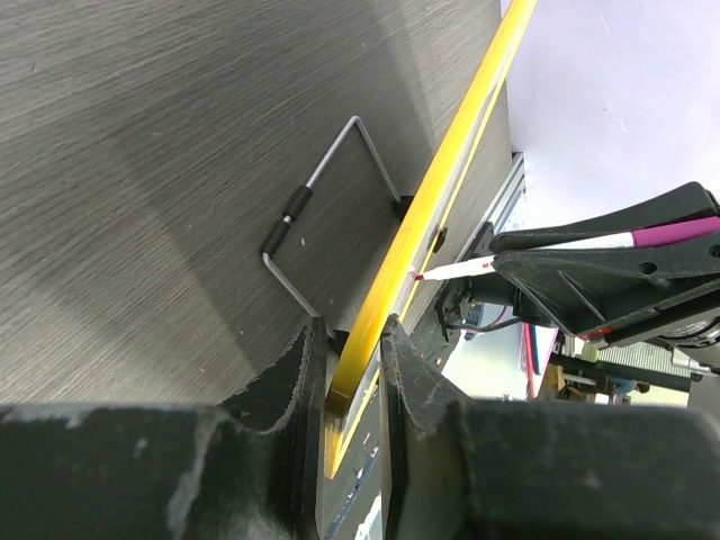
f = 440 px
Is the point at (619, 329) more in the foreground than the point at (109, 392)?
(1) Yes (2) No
2
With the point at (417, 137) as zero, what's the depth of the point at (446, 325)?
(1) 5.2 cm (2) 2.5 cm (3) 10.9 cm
3
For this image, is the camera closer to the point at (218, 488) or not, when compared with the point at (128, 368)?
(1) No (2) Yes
2
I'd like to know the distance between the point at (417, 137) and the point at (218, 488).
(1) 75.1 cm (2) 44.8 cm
2
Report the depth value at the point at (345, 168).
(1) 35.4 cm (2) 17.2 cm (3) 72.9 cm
1
